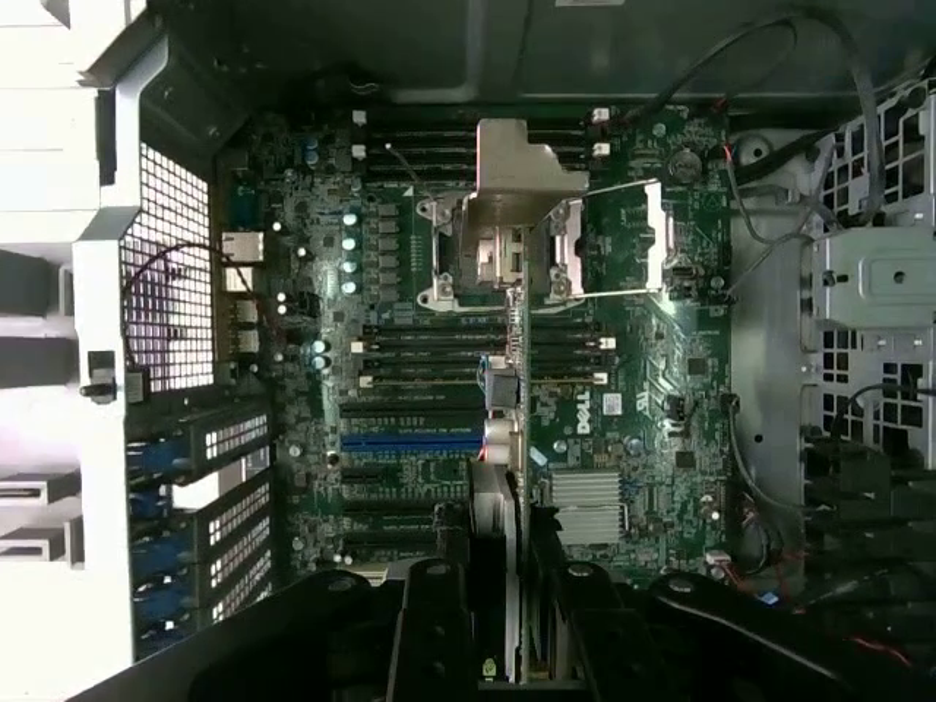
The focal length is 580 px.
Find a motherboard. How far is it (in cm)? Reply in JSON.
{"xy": [398, 303], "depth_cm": 35.5}
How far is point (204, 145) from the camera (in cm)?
29.1
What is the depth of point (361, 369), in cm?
34.2
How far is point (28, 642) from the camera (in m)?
0.373
